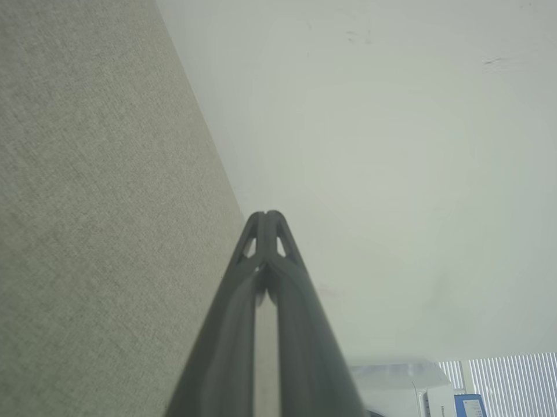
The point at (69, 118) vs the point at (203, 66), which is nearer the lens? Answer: point at (69, 118)
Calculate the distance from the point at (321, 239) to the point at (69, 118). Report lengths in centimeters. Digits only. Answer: 67.0
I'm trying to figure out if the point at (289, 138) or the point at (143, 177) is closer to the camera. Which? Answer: point at (143, 177)
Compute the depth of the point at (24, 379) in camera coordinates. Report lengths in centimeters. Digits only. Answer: 13.5
